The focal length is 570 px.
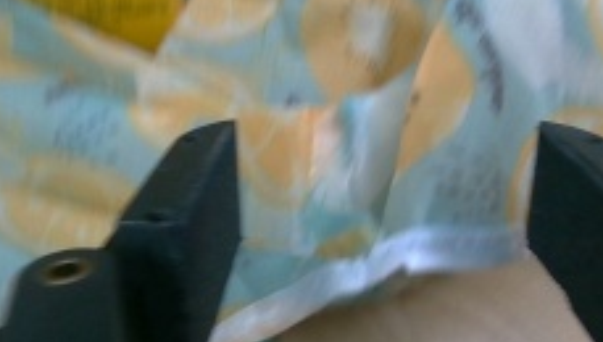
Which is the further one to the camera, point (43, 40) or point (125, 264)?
point (43, 40)

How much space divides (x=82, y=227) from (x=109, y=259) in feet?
0.244

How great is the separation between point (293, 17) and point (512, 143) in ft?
0.294

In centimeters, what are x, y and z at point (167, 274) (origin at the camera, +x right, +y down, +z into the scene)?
(-1.6, 1.3, 7.2)

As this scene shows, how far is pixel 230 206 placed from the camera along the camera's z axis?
9.6 centimetres

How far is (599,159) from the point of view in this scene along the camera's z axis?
0.269 feet

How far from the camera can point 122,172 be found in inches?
5.61

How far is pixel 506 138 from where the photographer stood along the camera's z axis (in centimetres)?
12.4

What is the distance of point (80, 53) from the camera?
0.536 feet

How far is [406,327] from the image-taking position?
160 millimetres

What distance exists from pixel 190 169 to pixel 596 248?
5.8 centimetres

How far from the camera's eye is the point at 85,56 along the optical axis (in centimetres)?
16.3

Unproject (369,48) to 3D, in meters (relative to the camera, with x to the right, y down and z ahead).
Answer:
(0.022, -0.040, 0.182)

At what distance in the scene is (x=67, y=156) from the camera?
0.146 metres

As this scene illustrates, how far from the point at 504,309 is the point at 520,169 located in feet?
0.179

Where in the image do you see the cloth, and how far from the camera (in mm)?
[372,19], 182 mm
